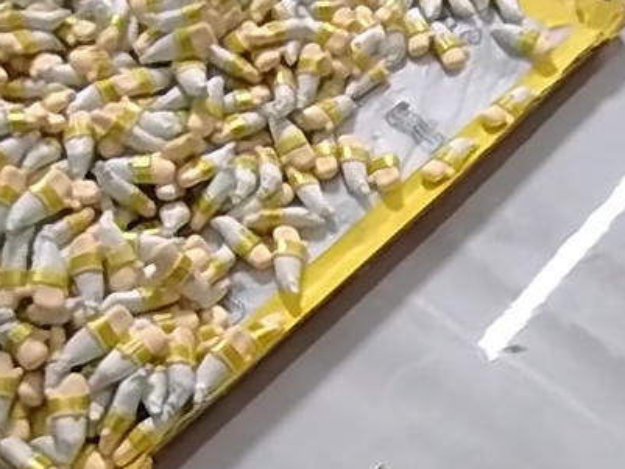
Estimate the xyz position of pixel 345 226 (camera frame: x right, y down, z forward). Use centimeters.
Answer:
(0.9, -0.2, 25.6)

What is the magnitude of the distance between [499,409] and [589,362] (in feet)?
0.100

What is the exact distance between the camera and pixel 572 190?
0.271 m

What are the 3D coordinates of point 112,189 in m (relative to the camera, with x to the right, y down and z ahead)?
(-0.054, -0.012, 0.240)

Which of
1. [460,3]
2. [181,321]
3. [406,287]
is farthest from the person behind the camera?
[460,3]

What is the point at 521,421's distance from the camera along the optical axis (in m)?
0.228

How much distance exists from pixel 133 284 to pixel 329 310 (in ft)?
0.175

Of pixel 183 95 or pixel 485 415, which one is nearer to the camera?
pixel 485 415

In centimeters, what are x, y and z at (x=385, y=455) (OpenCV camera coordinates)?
(1.8, 5.5, 21.8)

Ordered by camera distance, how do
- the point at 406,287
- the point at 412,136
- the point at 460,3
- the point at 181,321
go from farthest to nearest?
the point at 460,3
the point at 412,136
the point at 406,287
the point at 181,321

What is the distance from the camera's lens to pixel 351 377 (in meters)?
0.230

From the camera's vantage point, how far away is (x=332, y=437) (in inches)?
8.66

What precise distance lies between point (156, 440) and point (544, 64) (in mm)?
177

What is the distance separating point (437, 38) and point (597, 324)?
0.354ft

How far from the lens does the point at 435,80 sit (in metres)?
0.288

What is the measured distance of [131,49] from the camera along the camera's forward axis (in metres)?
0.267

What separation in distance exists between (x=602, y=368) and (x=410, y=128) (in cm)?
9.2

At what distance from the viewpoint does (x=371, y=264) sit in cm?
25.2

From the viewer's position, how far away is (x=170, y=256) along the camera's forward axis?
0.731 feet

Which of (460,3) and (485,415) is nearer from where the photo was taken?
(485,415)

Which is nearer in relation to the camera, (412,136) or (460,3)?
(412,136)

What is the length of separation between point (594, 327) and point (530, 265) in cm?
2.5

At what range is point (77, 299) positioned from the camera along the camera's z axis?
8.59 inches
